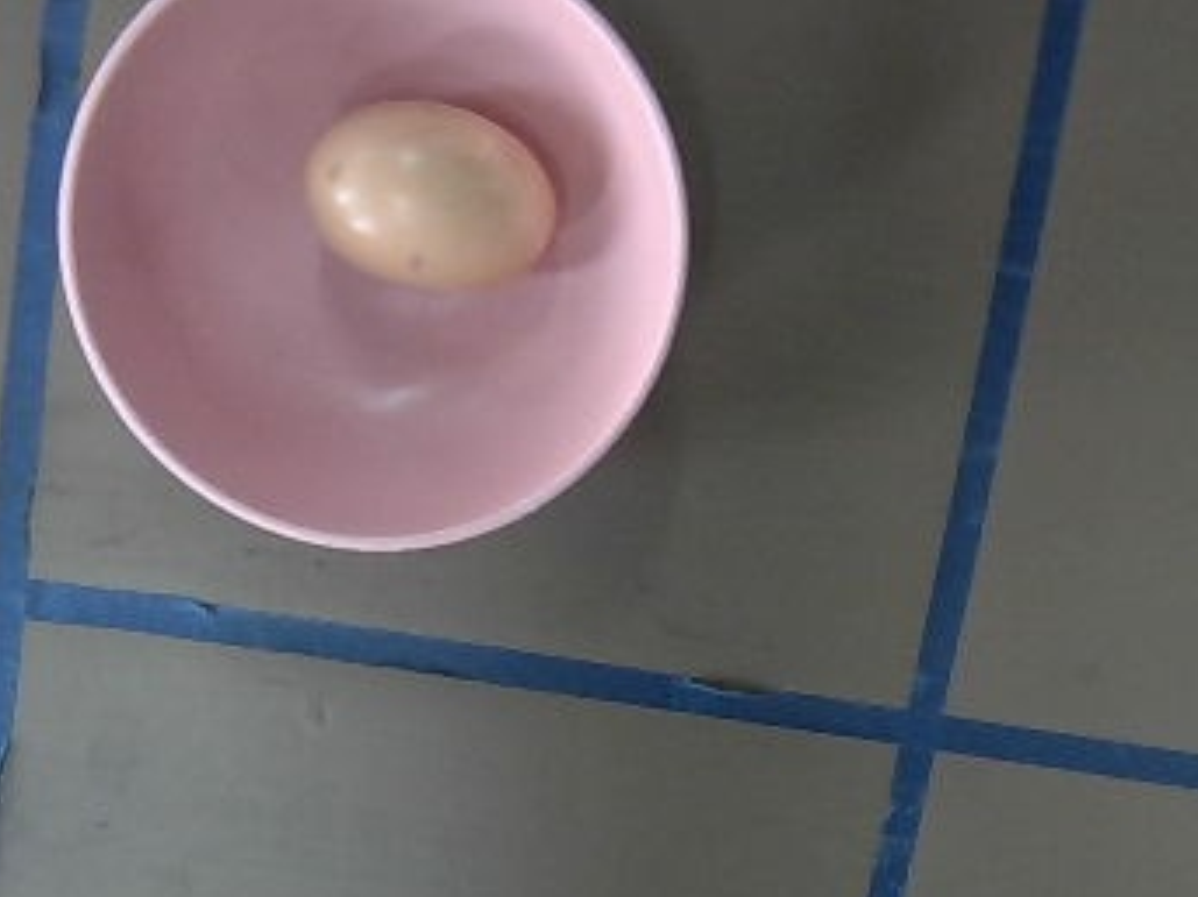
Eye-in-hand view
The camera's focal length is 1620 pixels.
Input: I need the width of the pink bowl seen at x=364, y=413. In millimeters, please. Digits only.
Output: 135
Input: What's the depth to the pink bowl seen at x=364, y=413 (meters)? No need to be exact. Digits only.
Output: 0.40
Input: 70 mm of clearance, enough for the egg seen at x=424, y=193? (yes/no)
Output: yes
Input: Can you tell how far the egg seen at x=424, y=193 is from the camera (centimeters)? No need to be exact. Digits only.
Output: 36
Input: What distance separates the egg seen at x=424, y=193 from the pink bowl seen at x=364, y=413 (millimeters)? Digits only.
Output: 60
